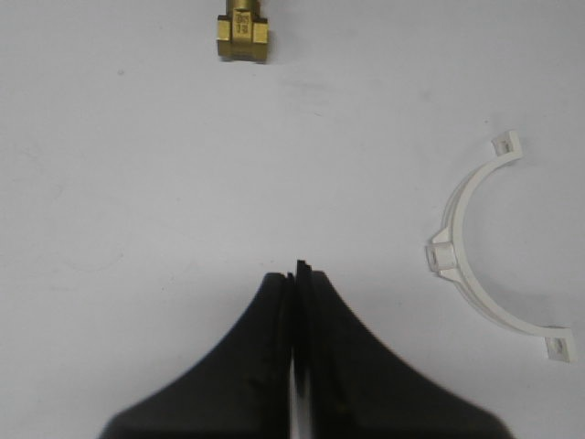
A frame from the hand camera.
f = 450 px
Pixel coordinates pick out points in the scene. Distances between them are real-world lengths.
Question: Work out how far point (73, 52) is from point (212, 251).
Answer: ~16.9 centimetres.

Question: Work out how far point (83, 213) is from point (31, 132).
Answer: ~6.6 centimetres.

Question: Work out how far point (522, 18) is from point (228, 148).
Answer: ~24.7 centimetres.

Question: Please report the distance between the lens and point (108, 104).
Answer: ~30.6 centimetres.

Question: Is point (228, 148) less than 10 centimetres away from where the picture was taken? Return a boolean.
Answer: False

